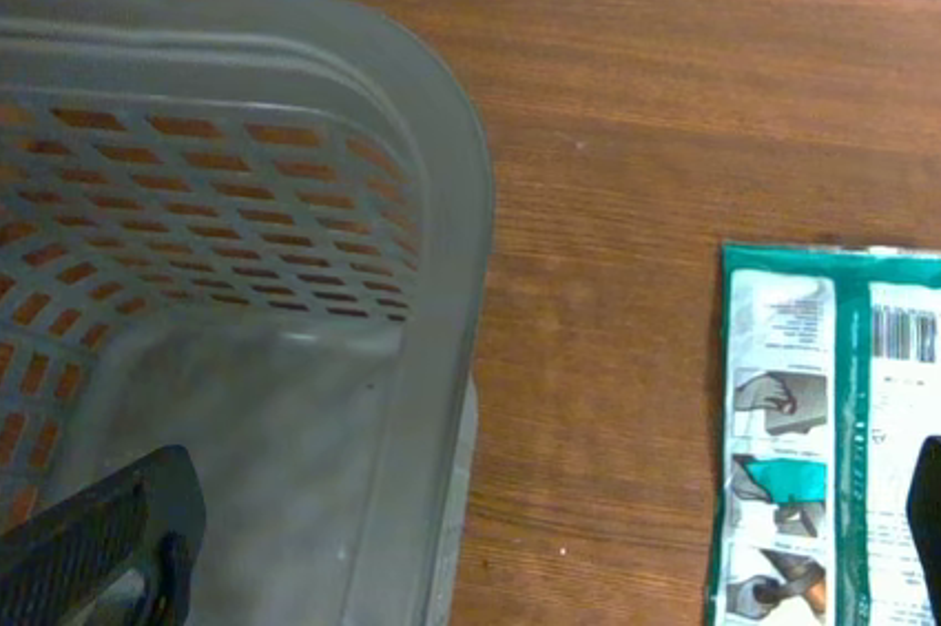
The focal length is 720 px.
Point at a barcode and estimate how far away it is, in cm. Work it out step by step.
Position in the image: (904, 326)
Opposite edges: (873, 334), (935, 334)
Size in pixels = 935 - 873 = 62 px
Real size ~ 3.5 cm
Depth = focal length * real size / size in pixels = 720 * 3.5 / 62 = 40.6 cm
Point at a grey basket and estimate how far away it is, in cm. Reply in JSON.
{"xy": [171, 206], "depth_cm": 31.2}
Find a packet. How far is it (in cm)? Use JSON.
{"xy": [846, 317], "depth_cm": 42.3}
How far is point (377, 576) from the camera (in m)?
0.14
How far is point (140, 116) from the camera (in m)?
0.23
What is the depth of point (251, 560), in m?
0.39
